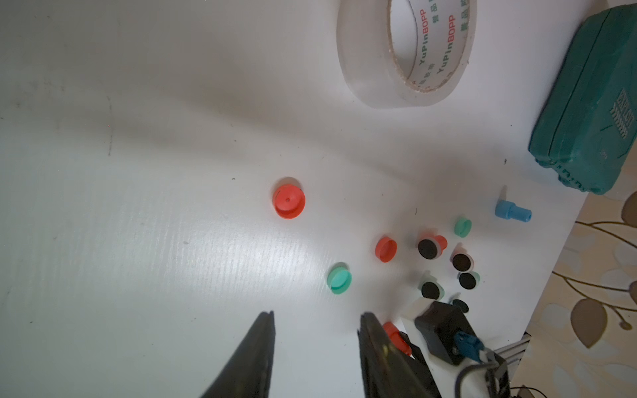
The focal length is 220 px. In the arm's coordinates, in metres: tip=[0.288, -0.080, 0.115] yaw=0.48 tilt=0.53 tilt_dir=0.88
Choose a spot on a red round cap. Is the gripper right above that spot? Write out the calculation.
Red round cap: pixel (288, 199)
Going straight down, the gripper lands at: (258, 233)
Error right in the image ≈ 0.026 m
Error up in the image ≈ 0.025 m
Image right, in the arm's axes = (cos(yaw), sin(yaw)) = (cos(0.48), sin(0.48)) = (0.887, 0.462)
Image up, in the arm's axes = (-sin(yaw), cos(yaw)) = (-0.462, 0.887)
Move = error right · image right + error up · image up = 0.026 · (0.887, 0.462) + 0.025 · (-0.462, 0.887) = (0.012, 0.034) m
Goal = tip + move = (0.288, -0.080) + (0.012, 0.034) = (0.300, -0.046) m
Distance to move = √(0.012² + 0.034²) = 0.036 m
Lined up (within 0.02 m)? 0.036 ≥ 0.02, so no
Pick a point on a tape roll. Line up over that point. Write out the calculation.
Tape roll: pixel (386, 86)
Going straight down, the gripper lands at: (258, 233)
Error right in the image ≈ 0.084 m
Error up in the image ≈ 0.104 m
Image right, in the arm's axes = (cos(yaw), sin(yaw)) = (cos(0.48), sin(0.48)) = (0.887, 0.462)
Image up, in the arm's axes = (-sin(yaw), cos(yaw)) = (-0.462, 0.887)
Move = error right · image right + error up · image up = 0.084 · (0.887, 0.462) + 0.104 · (-0.462, 0.887) = (0.026, 0.131) m
Goal = tip + move = (0.288, -0.080) + (0.026, 0.131) = (0.314, 0.051) m
Distance to move = √(0.026² + 0.131²) = 0.134 m
Lined up to begin with (within 0.02 m)? 0.134 ≥ 0.02, so no
